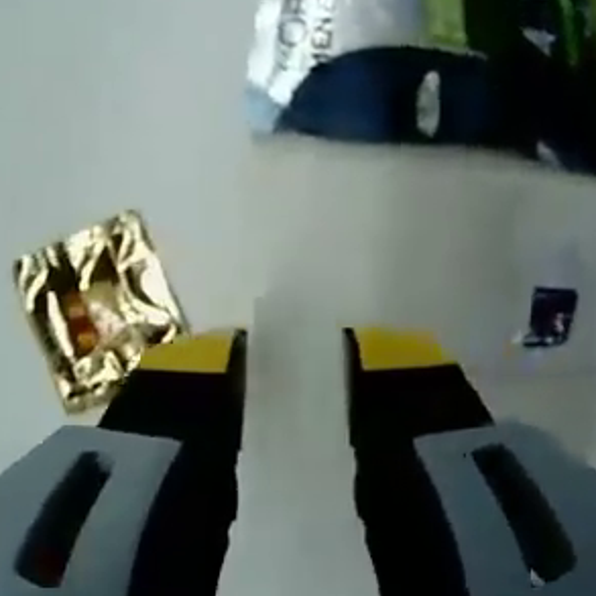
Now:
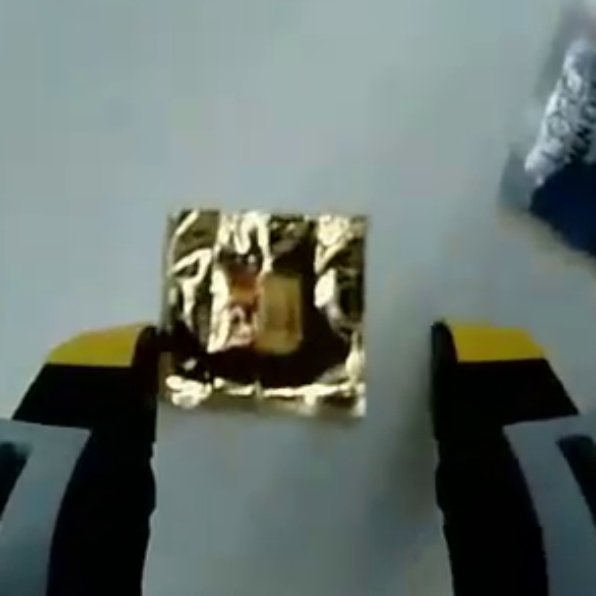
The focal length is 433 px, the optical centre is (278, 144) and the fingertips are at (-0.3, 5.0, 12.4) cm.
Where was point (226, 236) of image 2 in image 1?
[48, 272]
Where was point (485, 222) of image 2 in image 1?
[251, 160]
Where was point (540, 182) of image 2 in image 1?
[285, 98]
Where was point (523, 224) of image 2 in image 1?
[295, 145]
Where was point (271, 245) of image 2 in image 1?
[84, 265]
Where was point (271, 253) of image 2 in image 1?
[86, 271]
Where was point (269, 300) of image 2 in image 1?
[95, 305]
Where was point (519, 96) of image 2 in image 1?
[246, 19]
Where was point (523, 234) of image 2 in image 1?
[301, 154]
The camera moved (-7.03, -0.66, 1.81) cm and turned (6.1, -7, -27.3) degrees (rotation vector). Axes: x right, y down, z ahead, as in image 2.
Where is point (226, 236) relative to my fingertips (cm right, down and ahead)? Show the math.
Match in image 1: (48, 272)
Lens distortion: too large to triangulate
Estimated depth ≈ 13.3 cm
Right of the camera = (x - centre x) * depth / focal length = (226 - 278) * 13.3 / 433 = -1.6 cm
Down from the camera = (y - centre y) * depth / focal length = (236 - 144) * 13.3 / 433 = 2.8 cm
Offset = (right, down, depth) - fingertips = (-1.6, 2.8, 13.3) - (-0.3, 5.0, 12.4) = (-1.3, -2.2, 0.9) cm
Would closing now pinch that exact spot? no
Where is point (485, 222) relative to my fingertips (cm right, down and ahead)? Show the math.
Match in image 1: (251, 160)
Lens distortion: too large to triangulate
Estimated depth ≈ 13.2 cm
Right of the camera ≈ 7.0 cm
Down from the camera ≈ 2.6 cm
Offset = (right, down, depth) - fingertips = (7.0, 2.6, 13.2) - (-0.3, 5.0, 12.4) = (7.3, -2.4, 0.8) cm
Would closing now pinch that exact spot? no
